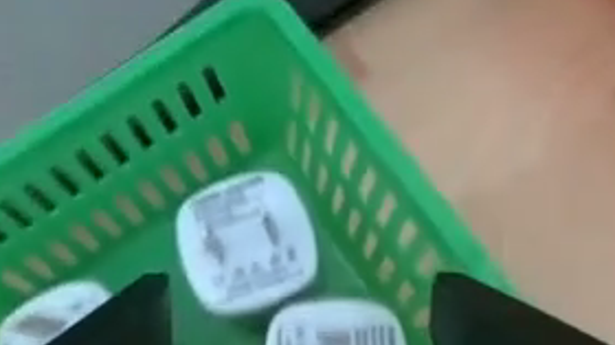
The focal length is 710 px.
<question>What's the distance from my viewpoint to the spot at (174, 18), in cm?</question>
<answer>Maybe 121.3 cm.</answer>
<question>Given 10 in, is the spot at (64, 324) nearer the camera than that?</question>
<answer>yes</answer>
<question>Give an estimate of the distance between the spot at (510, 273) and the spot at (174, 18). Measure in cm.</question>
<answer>Estimated: 110.4 cm.</answer>
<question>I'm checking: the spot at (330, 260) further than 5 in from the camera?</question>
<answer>yes</answer>
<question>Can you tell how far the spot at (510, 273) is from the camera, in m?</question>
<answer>Estimated at 0.187 m.</answer>
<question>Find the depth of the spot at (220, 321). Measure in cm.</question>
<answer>Approximately 18.5 cm.</answer>
